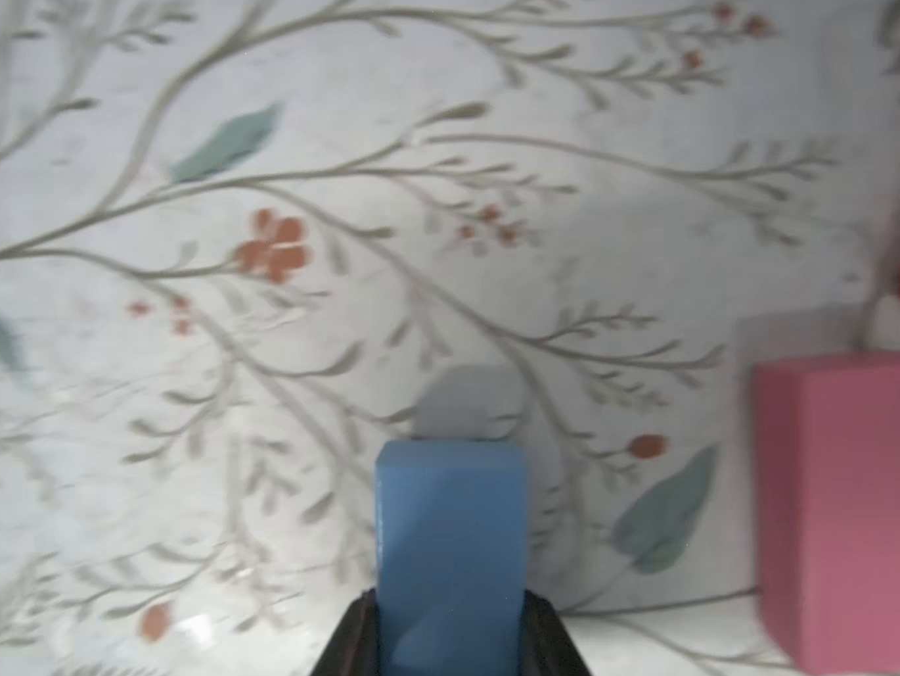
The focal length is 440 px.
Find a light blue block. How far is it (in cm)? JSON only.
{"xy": [450, 486], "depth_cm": 8.4}
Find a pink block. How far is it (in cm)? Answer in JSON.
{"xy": [853, 417], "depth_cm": 8.5}
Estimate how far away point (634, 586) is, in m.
0.11
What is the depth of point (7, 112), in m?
0.10
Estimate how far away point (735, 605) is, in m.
0.11
